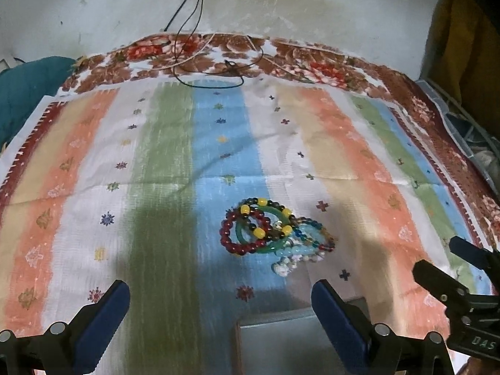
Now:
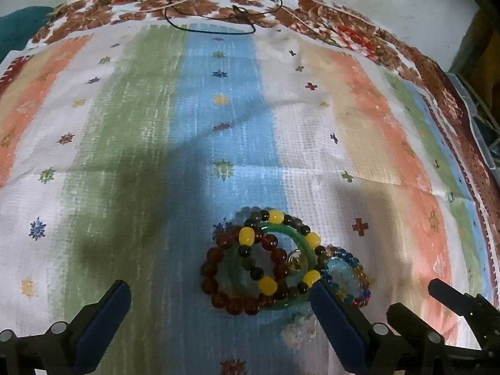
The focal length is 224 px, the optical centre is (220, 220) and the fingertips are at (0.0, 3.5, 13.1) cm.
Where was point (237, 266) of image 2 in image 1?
[240, 228]
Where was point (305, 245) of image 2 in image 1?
[282, 215]
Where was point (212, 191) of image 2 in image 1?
[222, 192]
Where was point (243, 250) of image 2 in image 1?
[243, 216]
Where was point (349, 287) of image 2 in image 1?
[316, 239]
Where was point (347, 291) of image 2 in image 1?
[314, 239]
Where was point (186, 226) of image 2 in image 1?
[209, 211]
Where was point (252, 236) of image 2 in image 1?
[248, 209]
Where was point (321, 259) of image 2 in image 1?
[293, 221]
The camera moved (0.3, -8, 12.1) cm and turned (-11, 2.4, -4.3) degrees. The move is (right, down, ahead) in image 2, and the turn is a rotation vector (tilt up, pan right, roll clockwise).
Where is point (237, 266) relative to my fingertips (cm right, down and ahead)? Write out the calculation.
Same point in image 1: (240, 228)
Lens distortion: small
Without the rotation = (240, 228) rotated by (11, -2.4, 4.3) degrees = (232, 186)
Parallax in y = 186 − 266 = -80 px
Pixels from centre = 186 − 220 = -34 px
Depth = (focal length × move down − pixels from centre × move ahead) ÷ parallax = (224 × (-8) − (-34) × 12.1) ÷ (-80) = (-1792 − (-411.4)) ÷ (-80) = -1380.6 ÷ (-80) = 17.3 cm
Right of the camera = (x − centre x) × depth ÷ focal length = (237 − 220) × 17.3 ÷ 224 = 1.3 cm
Down from the camera = (y − centre y) × depth ÷ focal length = (266 − 220) × 17.3 ÷ 224 = 3.6 cm
Offset = (right, down, depth) − fingertips = (1.3, 3.6, 17.3) − (0.0, 3.5, 13.1) = (1.3, 0.1, 4.2) cm
If I closed now, would that point be between the fingertips? no
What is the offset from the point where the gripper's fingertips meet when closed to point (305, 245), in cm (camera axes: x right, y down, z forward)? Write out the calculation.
Same point in image 1: (282, 215)
Lens distortion: small
Without the rotation = (282, 215) rotated by (11, -2.4, 4.3) degrees = (275, 176)
Parallax in y = 176 − 245 = -69 px
Pixels from centre = 176 − 220 = -44 px
Depth = (focal length × move down − pixels from centre × move ahead) ÷ parallax = (224 × (-8) − (-44) × 12.1) ÷ (-69) = (-1792 − (-532.4)) ÷ (-69) = -1259.6 ÷ (-69) = 18.3 cm
Right of the camera ≈ 7.3 cm
Down from the camera ≈ 2.2 cm
Offset = (right, down, depth) − fingertips = (7.3, 2.2, 18.3) − (0.0, 3.5, 13.1) = (7.3, -1.3, 5.2) cm
If I closed now, would that point be between the fingertips? no
